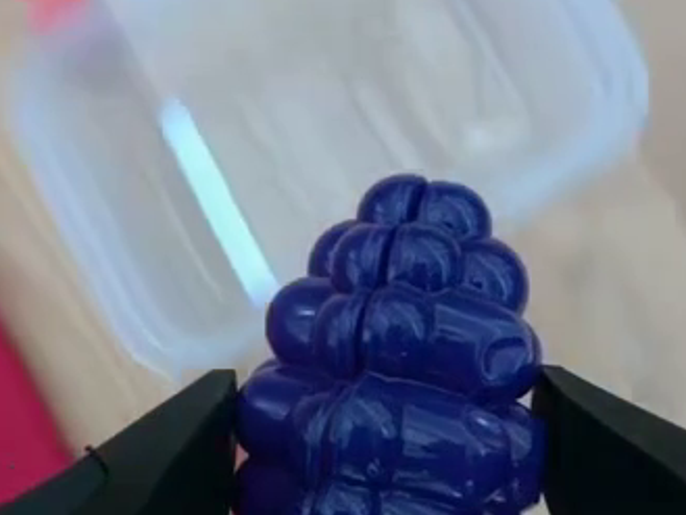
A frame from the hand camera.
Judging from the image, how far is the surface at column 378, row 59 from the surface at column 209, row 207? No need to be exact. Approximately 8 centimetres.
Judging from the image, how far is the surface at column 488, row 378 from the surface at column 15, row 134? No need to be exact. Approximately 24 centimetres.
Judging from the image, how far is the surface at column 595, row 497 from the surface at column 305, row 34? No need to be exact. Approximately 21 centimetres.
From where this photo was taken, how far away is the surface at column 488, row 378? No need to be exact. Approximately 9 centimetres.
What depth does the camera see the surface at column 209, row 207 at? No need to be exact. Approximately 26 centimetres.
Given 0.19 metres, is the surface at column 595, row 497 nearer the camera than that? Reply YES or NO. YES.
